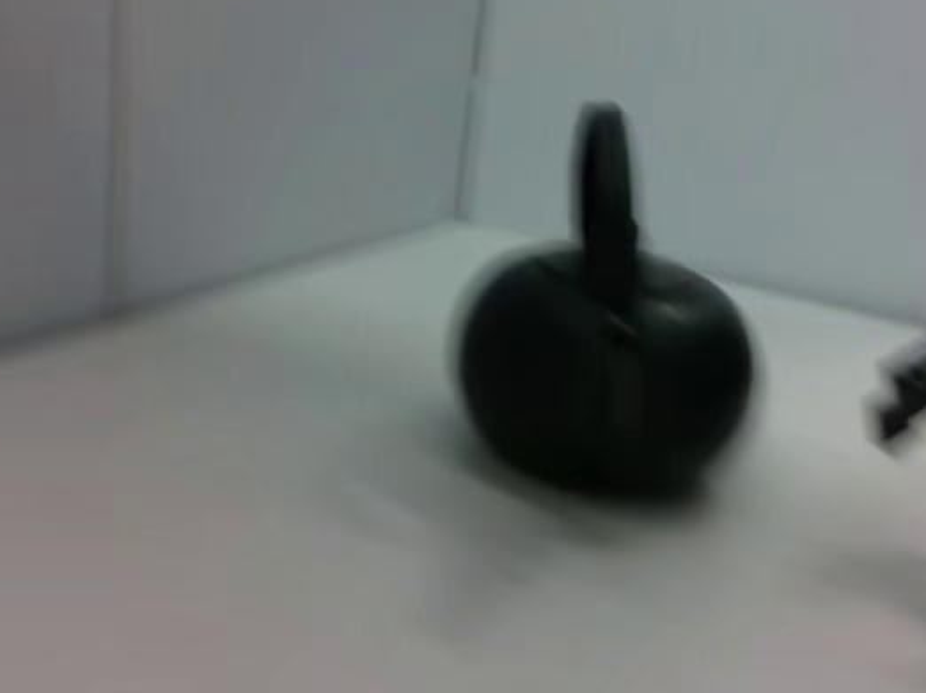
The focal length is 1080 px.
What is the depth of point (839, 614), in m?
0.386
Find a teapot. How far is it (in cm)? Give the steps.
Position in the image: (604, 367)
Edges: (516, 258), (749, 394)
Size in the image = √((749 - 516)² + (394 - 258)²) = 270 px
True size ≈ 11.1 cm
Distance from the camera = focal length × true size / size in the image = 1080 × 11.1 / 270 = 44.4 cm
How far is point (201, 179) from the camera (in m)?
0.625
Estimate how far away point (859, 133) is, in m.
0.789
